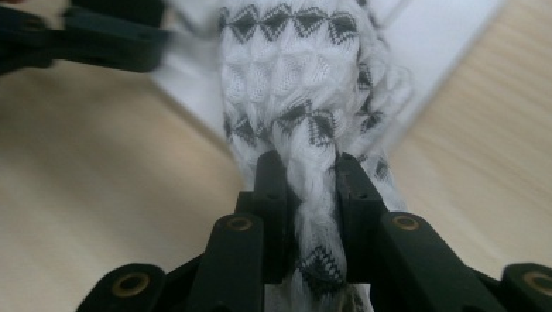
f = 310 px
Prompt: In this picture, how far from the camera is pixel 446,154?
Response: About 14.8 centimetres

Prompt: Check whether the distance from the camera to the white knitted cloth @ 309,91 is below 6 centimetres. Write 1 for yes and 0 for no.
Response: 0

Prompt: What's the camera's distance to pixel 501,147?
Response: About 14.7 centimetres

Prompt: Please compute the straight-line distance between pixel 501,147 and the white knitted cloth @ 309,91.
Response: About 12.0 centimetres

